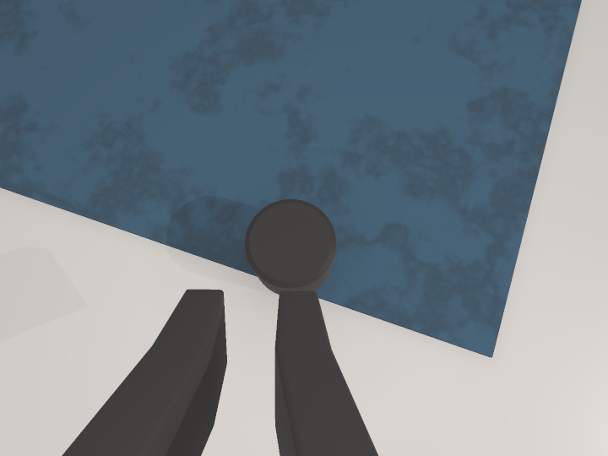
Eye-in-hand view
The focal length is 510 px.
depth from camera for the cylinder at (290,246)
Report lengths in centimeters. 14.6 centimeters from the camera.
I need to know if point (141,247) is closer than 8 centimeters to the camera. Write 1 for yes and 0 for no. 0
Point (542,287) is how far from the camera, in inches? 6.5 inches from the camera.
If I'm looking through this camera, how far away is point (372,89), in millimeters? 183 millimeters from the camera.
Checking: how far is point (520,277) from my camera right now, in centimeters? It's 16.6 centimeters away.
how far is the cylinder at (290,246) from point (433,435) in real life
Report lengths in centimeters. ~7.2 centimeters
